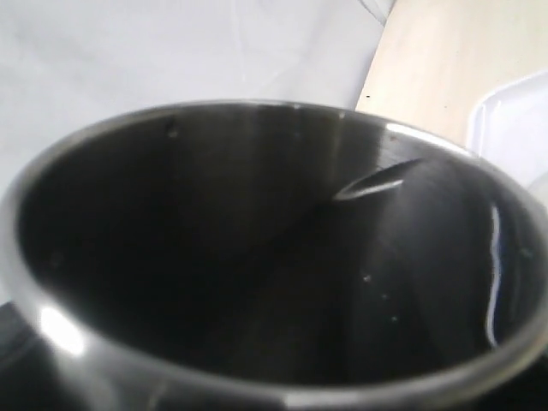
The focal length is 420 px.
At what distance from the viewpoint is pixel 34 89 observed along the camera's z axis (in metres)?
0.40

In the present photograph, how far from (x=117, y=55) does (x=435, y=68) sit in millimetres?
377

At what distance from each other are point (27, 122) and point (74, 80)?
0.06m

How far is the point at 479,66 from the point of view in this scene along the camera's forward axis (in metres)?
0.47

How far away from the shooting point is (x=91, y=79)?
0.43 m

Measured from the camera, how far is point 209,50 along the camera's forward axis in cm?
52.0

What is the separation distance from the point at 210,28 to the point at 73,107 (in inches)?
8.01

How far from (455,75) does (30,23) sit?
1.481ft

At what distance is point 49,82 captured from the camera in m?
0.41

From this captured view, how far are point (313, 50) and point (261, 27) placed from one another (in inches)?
3.66

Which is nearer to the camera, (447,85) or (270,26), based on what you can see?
(447,85)

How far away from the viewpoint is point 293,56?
60.2 cm

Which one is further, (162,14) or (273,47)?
(273,47)

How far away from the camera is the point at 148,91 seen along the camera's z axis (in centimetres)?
46.1

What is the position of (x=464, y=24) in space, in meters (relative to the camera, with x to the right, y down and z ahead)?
(0.243, -0.205, 0.539)

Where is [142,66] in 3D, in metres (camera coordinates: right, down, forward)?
(-0.142, -0.131, 0.464)

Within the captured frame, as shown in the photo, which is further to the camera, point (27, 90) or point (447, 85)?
point (447, 85)

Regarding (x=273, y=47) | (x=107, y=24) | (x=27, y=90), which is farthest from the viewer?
(x=273, y=47)

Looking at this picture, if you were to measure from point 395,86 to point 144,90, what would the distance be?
1.105ft

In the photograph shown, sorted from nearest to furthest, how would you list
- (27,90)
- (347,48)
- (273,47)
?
(27,90) → (273,47) → (347,48)

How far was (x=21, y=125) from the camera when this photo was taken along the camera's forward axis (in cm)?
38.2

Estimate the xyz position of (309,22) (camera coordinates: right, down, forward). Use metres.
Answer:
(0.056, -0.246, 0.637)

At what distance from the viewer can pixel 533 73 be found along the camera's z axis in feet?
1.30
